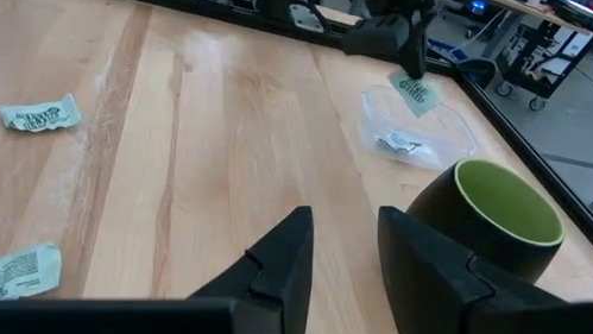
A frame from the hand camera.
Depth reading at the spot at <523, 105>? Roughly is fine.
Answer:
~307 centimeters
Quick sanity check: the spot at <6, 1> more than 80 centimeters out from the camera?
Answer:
no
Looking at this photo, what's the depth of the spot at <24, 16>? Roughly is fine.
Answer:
~42 centimeters
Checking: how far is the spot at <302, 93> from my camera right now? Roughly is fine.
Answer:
~50 centimeters
